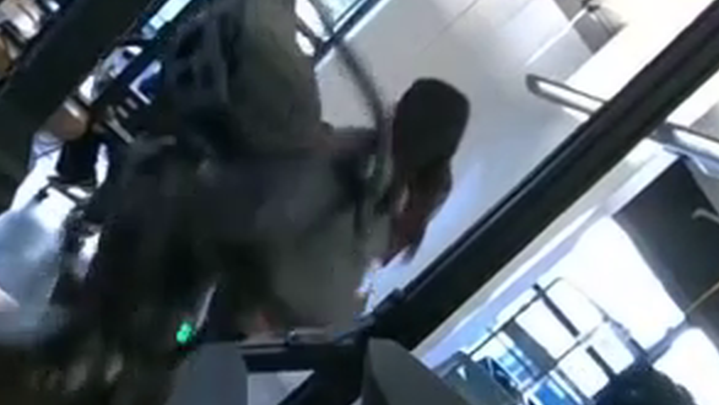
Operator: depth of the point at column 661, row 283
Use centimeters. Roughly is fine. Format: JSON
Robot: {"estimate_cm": 508}
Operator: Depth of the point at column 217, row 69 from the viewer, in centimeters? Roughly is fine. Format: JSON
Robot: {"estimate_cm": 35}
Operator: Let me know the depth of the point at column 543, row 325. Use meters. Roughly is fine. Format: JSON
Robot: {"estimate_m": 4.83}
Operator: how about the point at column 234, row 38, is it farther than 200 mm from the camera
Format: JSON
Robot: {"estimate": true}
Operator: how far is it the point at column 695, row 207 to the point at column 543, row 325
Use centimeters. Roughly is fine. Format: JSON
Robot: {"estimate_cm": 113}
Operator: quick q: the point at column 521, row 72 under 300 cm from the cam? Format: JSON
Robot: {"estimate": false}
